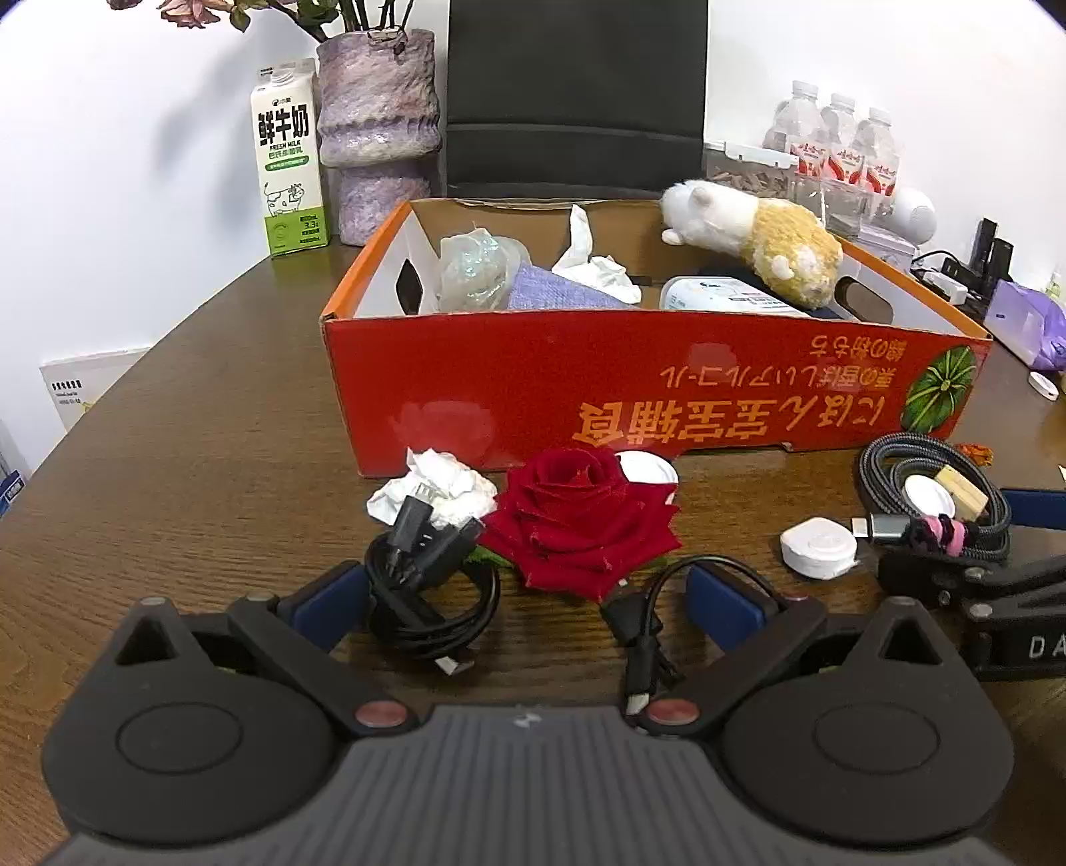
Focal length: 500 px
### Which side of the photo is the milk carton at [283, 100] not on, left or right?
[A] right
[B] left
A

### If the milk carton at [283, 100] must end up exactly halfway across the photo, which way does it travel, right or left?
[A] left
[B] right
B

